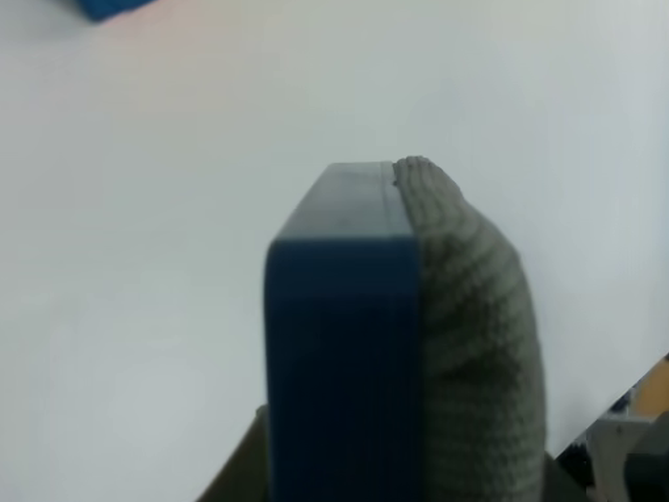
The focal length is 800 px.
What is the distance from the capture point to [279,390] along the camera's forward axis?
71mm

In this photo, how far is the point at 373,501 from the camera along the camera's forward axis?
72 millimetres

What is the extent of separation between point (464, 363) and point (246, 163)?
28.5 cm

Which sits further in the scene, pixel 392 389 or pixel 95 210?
pixel 95 210

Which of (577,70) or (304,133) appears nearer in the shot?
(304,133)

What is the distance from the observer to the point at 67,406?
0.897 feet

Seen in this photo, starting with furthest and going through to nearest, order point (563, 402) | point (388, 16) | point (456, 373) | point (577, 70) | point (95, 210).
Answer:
1. point (577, 70)
2. point (563, 402)
3. point (388, 16)
4. point (95, 210)
5. point (456, 373)

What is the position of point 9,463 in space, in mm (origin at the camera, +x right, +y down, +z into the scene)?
(-102, 67, 257)

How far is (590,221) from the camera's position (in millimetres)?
593

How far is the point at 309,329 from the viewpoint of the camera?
6.9 centimetres

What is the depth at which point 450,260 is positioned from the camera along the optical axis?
0.227ft

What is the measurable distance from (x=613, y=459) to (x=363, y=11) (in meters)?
0.716

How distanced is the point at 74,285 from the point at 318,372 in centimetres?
22.9

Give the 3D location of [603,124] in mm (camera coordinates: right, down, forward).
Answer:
(209, -98, 623)

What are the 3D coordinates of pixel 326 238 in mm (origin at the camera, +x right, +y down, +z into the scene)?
(-1, -1, 71)

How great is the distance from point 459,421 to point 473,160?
423mm

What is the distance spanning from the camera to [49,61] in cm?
28.5

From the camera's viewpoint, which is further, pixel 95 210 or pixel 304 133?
pixel 304 133

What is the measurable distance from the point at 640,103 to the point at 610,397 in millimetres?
256

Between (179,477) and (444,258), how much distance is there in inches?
10.21

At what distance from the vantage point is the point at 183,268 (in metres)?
0.316

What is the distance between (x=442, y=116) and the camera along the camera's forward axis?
0.460m

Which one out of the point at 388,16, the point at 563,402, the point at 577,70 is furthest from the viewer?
the point at 577,70
